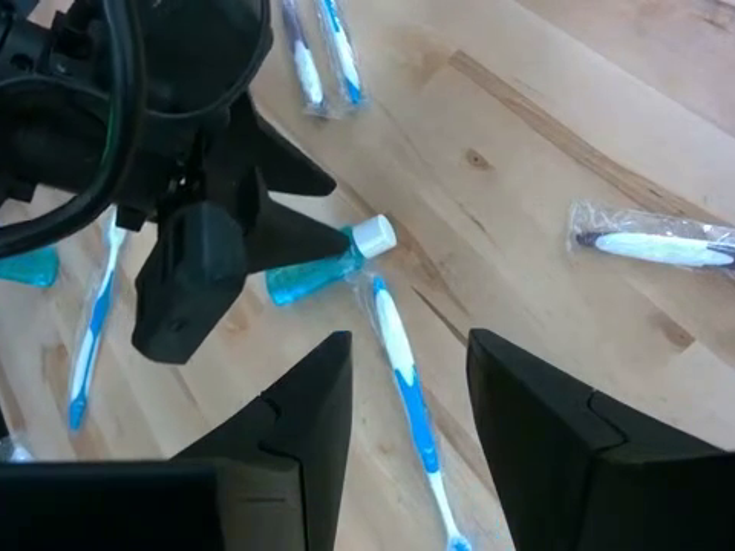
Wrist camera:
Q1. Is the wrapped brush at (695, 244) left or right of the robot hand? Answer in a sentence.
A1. The answer is right.

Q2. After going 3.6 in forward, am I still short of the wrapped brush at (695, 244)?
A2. yes

